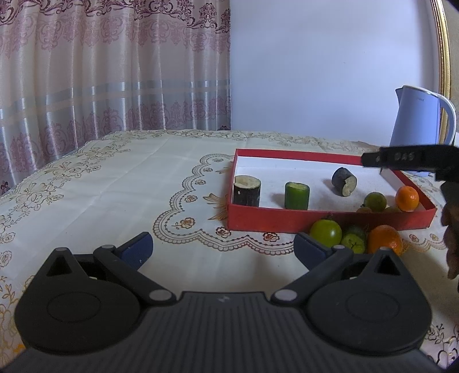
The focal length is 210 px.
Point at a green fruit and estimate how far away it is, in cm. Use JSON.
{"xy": [326, 231], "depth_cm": 19.0}
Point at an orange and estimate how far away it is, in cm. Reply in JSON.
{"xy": [407, 197], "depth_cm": 24.0}
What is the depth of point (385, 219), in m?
0.201
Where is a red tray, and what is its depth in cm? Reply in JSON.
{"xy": [243, 218], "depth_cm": 22.3}
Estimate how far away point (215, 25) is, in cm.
105.5
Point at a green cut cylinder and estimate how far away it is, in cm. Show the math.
Pixel: (297, 192)
Opposite edges: (284, 195), (309, 196)
Apparent span = sqrt((309 - 284)^2 + (196 - 195)^2) = 25 px
Actual span: about 3.1 cm
Distance = focal length * actual span / apparent span = 210 * 3.1 / 25 = 26.0 cm
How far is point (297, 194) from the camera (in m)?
0.247
